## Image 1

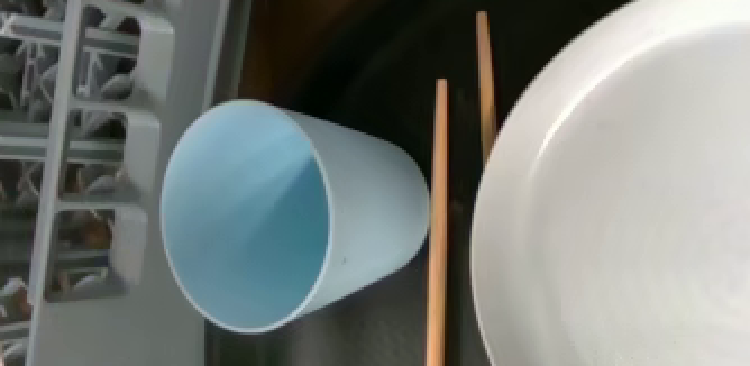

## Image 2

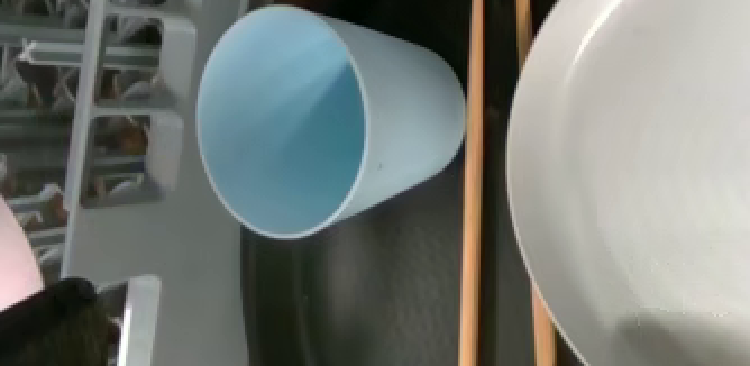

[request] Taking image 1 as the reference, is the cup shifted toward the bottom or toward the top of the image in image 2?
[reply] toward the top
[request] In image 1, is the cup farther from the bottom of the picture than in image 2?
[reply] no
